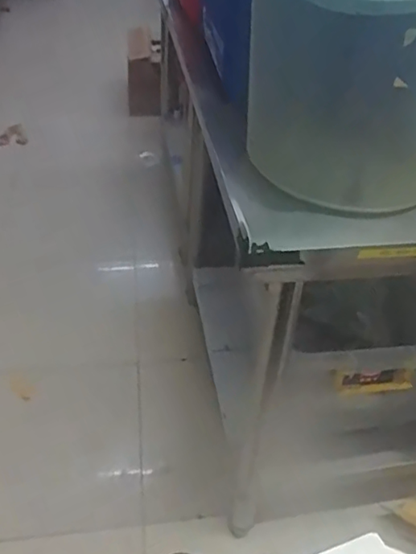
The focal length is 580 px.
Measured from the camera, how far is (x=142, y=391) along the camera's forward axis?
1.453 meters

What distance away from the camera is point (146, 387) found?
1455 millimetres

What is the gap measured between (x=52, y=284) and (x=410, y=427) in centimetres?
99.0

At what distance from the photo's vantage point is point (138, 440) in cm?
139.2

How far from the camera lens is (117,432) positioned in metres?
1.418

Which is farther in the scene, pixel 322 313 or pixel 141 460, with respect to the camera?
pixel 141 460

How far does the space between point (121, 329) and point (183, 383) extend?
0.810 feet

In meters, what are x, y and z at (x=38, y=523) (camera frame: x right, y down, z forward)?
(-0.355, 0.515, 1.301)

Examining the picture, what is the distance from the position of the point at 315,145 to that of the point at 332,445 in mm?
698

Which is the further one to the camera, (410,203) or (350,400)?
(350,400)

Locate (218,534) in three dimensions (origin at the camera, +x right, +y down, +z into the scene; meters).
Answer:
(0.023, 0.507, 1.202)

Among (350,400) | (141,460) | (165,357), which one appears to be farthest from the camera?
(165,357)

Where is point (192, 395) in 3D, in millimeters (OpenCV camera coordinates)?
(-35, 280, 1425)

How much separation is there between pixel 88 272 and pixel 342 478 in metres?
0.867

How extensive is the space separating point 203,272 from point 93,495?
0.561m

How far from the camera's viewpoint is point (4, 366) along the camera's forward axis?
5.010ft

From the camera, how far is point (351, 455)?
118.0 cm

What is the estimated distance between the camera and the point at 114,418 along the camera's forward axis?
1444 millimetres

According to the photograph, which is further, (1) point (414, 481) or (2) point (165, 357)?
(2) point (165, 357)

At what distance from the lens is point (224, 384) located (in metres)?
1.240

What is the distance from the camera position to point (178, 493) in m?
1.277

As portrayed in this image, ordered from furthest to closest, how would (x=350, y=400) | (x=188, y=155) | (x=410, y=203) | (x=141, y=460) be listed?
1. (x=188, y=155)
2. (x=141, y=460)
3. (x=350, y=400)
4. (x=410, y=203)

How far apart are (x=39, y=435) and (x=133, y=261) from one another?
0.591 m
